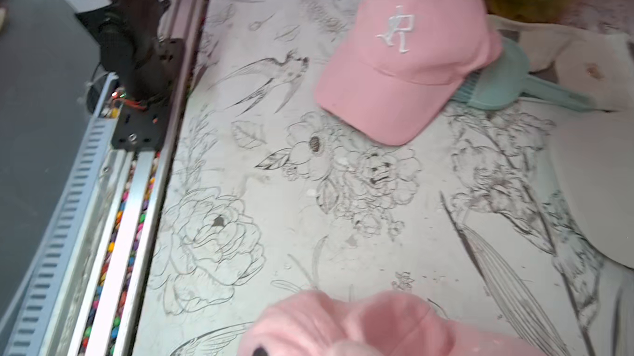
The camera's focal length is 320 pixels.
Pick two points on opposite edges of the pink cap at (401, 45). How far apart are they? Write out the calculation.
Actual size ≈ 16.0 cm
Edges: (361, 4), (450, 96)
Size in pixels = √((450 - 361)² + (96 - 4)²) = 128 px
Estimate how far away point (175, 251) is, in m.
0.364
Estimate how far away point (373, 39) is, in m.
0.394
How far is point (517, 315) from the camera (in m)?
0.303
